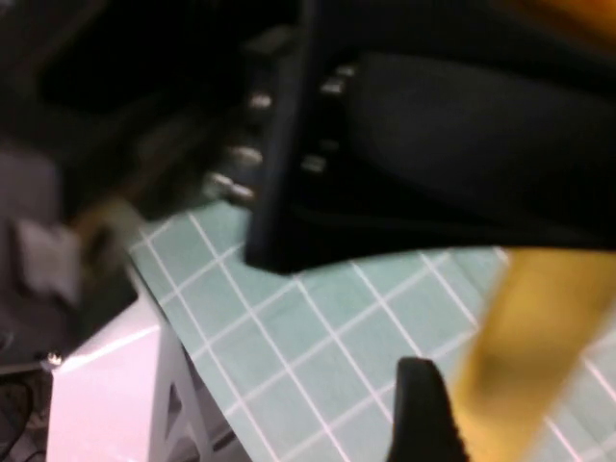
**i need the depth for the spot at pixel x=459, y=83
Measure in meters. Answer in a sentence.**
The depth of the spot at pixel x=459, y=83 is 0.085 m.

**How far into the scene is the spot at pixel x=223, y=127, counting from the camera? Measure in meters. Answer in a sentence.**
Relative to the camera, the spot at pixel x=223, y=127 sits at a depth of 0.091 m.

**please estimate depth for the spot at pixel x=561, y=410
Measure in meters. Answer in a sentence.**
In camera coordinates, the spot at pixel x=561, y=410 has a depth of 0.347 m.

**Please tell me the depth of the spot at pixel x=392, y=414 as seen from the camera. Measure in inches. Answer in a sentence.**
The range from the camera to the spot at pixel x=392, y=414 is 15.0 in.

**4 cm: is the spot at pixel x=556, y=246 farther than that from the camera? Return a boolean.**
true

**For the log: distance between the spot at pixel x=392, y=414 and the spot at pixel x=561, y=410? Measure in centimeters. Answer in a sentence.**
Taking depth into account, the spot at pixel x=392, y=414 and the spot at pixel x=561, y=410 are 10.1 cm apart.

